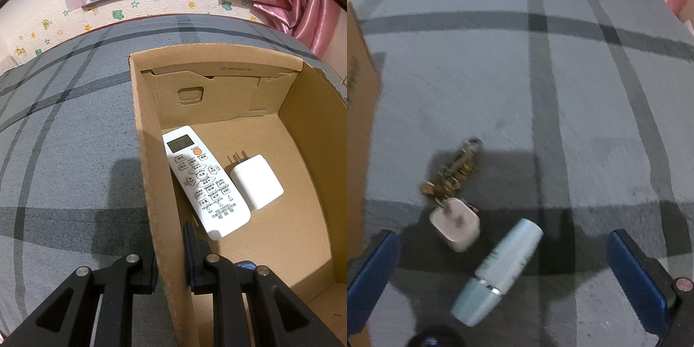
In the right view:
* **viewer distance to the pale blue tube near <499, 278> (millimeters):** 156
* **viewer distance to the small white plug near <457, 229> (millimeters):** 164
* **viewer distance to the surface at <614, 31> (millimeters):** 335
* **viewer distance to the surface at <524, 290> (millimeters):** 170
* **viewer distance to the surface at <418, 338> (millimeters):** 122
